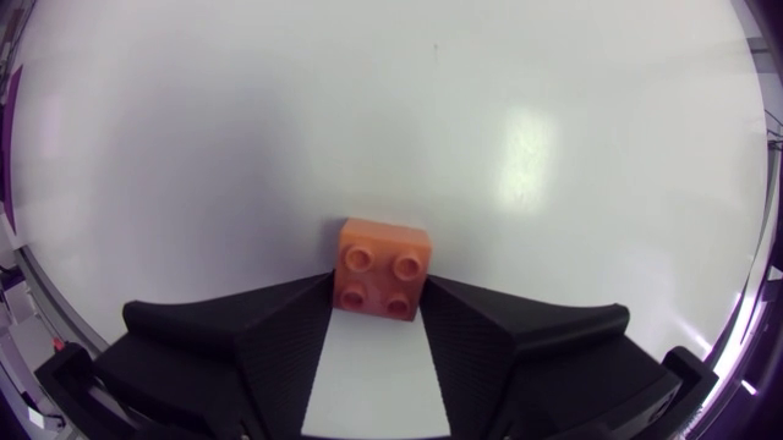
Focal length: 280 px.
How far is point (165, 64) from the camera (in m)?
0.10
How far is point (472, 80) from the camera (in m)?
0.10
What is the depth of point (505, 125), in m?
0.10
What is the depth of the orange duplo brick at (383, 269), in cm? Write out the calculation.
True span ≈ 3.7 cm
Endpoints: (338, 262), (424, 277)
Span in the image = √((424 − 338)² + (277 − 262)²) = 87 px
Distance from the camera = focal length × true span / span in the image = 280 × 3.7 / 87 = 11.9 cm
